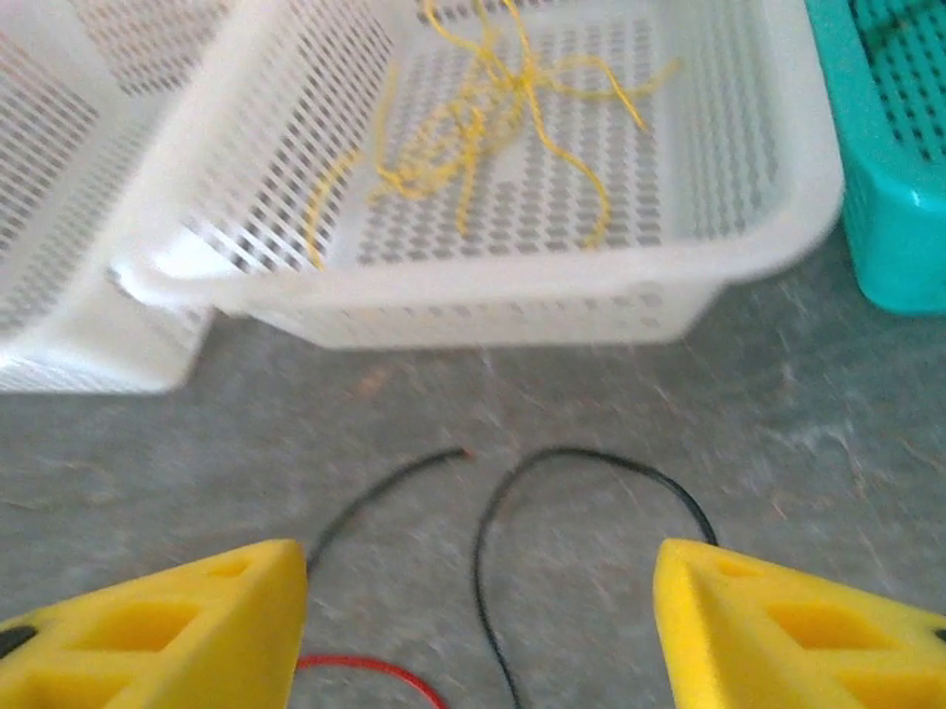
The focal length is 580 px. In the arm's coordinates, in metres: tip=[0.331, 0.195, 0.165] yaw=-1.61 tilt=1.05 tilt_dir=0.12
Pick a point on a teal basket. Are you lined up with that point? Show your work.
Teal basket: at (881, 48)
Going straight down, the gripper lands at: (588, 651)
Gap right in the picture: about 0.198 m
Gap up in the picture: about 0.300 m
Picture right, in the arm's axes = (cos(yaw), sin(yaw)) = (cos(-1.61), sin(-1.61)) = (-0.039, -0.999)
Picture up, in the arm's axes = (-sin(yaw), cos(yaw)) = (0.999, -0.039)
Move = gap right * picture right + gap up * picture up = 0.198 * (-0.039, -0.999) + 0.300 * (0.999, -0.039) = (0.292, -0.210) m
Target = tip + move = (0.331, 0.195) + (0.292, -0.210) = (0.623, -0.015) m
Length of the move = sqrt(0.292^2 + (-0.210)^2) = 0.360 m
Lined up (within 0.02 m)? 0.360 >= 0.02, so no
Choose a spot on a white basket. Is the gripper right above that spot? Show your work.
White basket: at (725, 195)
Going straight down, the gripper lands at: (588, 651)
Gap right in the picture: about 0.080 m
Gap up in the picture: about 0.162 m
Picture right, in the arm's axes = (cos(yaw), sin(yaw)) = (cos(-1.61), sin(-1.61)) = (-0.039, -0.999)
Picture up, in the arm's axes = (-sin(yaw), cos(yaw)) = (0.999, -0.039)
Move = gap right * picture right + gap up * picture up = 0.080 * (-0.039, -0.999) + 0.162 * (0.999, -0.039) = (0.159, -0.086) m
Target = tip + move = (0.331, 0.195) + (0.159, -0.086) = (0.490, 0.109) m
Length of the move = sqrt(0.159^2 + (-0.086)^2) = 0.181 m
Lined up (within 0.02 m)? 0.181 >= 0.02, so no
